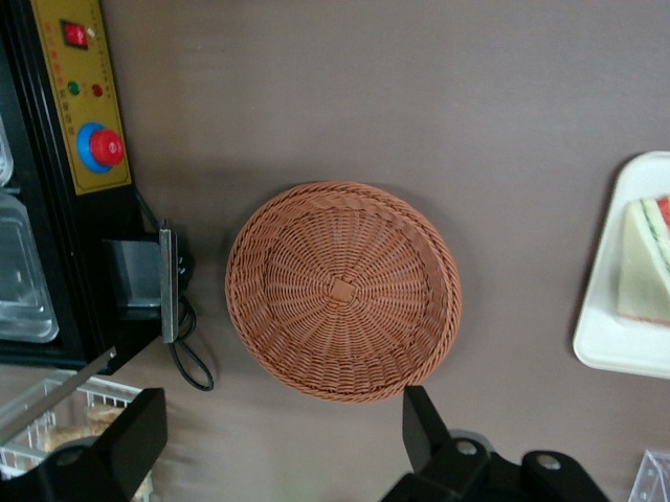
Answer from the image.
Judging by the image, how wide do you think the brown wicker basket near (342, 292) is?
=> 0.287m
